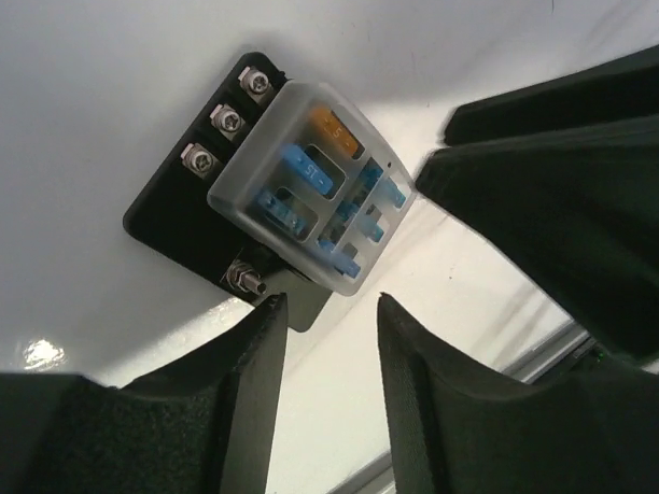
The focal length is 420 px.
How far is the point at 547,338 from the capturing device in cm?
34.2

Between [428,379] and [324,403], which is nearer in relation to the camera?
[428,379]

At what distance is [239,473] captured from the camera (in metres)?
0.079

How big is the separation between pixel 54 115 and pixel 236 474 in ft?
0.330

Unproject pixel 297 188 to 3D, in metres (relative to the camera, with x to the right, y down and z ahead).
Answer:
(-0.010, -0.018, 0.132)

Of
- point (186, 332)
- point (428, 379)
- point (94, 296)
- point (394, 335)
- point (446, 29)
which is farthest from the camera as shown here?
point (446, 29)

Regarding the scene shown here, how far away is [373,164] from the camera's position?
14.7cm

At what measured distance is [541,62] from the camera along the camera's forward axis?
23.1 cm

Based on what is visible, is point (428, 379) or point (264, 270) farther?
point (264, 270)

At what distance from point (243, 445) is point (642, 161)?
0.329ft

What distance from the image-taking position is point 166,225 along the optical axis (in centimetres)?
13.4

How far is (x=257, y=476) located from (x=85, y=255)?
0.262 feet

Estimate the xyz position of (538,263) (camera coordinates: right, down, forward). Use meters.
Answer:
(0.059, 0.005, 0.117)

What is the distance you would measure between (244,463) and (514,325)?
0.861 ft

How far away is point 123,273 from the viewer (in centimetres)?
13.2

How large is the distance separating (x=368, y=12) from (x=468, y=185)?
0.287ft

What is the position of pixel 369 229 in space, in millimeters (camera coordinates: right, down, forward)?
(15, -6, 153)

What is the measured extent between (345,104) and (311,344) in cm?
10.5

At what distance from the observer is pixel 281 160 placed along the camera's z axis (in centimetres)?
12.6

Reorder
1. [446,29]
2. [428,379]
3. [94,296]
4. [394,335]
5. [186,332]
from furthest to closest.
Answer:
[446,29], [186,332], [94,296], [394,335], [428,379]

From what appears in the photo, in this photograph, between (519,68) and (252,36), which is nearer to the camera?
(252,36)

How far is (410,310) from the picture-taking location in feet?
0.731

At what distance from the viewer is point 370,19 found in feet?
0.525
